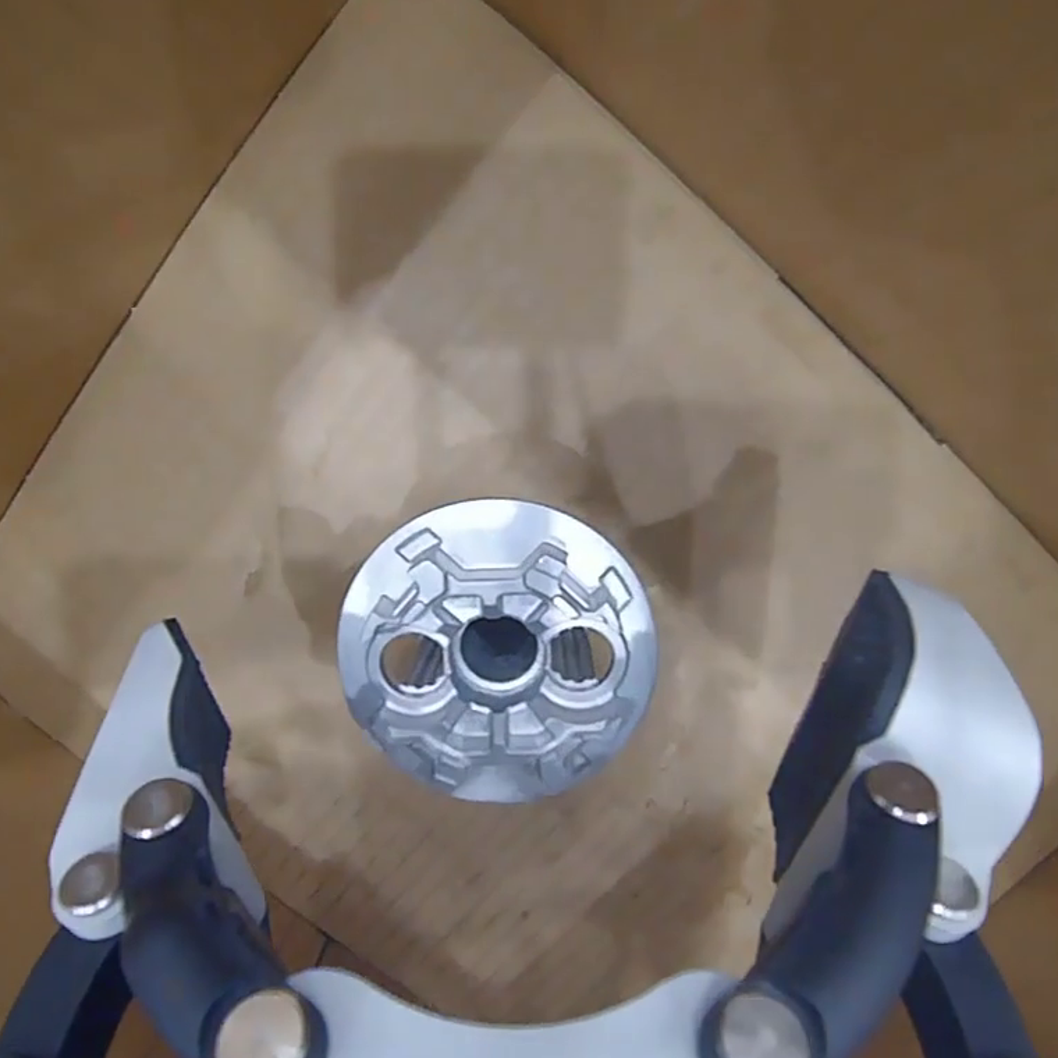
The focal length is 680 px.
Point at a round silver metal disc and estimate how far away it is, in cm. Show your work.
Location: (493, 638)
Edge pixels: (338, 650), (656, 650)
Apparent size = 656 - 338 = 318 px
Real size ~ 5.5 cm
Depth = focal length * real size / apparent size = 680 * 5.5 / 318 = 11.8 cm
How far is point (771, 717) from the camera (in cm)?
18.4
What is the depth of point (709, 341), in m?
0.16
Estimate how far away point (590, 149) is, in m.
0.15
